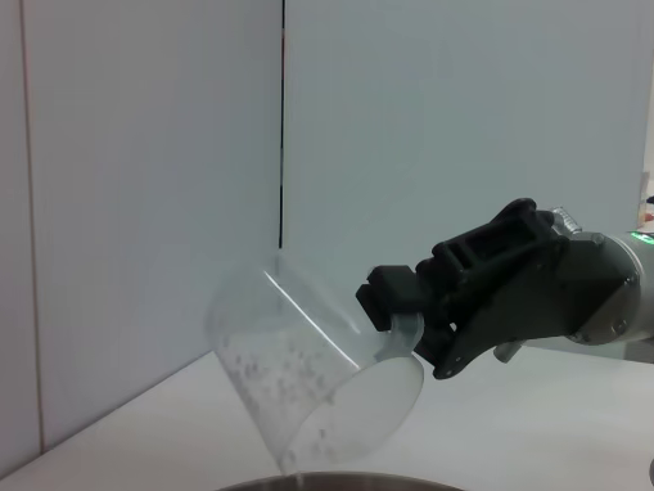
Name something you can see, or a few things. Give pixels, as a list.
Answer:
- cup (297, 377)

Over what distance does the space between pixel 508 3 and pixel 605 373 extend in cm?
39.3

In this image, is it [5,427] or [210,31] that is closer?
[5,427]

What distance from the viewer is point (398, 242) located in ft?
2.997

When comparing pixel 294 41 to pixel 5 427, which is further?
pixel 294 41

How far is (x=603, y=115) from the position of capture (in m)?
0.804

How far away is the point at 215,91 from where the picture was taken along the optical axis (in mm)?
787

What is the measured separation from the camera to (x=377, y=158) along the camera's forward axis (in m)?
0.905

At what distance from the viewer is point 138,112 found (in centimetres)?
67.1

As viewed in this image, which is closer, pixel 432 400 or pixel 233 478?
pixel 233 478

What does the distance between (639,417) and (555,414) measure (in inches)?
2.78

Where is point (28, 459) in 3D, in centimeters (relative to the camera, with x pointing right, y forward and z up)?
(-22.2, 59.4, -15.9)

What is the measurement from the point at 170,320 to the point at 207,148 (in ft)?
0.574

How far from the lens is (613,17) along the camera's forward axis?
0.784 m

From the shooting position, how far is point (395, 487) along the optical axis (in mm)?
382

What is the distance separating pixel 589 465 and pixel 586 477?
0.058 feet

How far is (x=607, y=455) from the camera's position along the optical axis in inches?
24.10

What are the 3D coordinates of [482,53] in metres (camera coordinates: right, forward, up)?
(0.167, 0.837, 0.207)
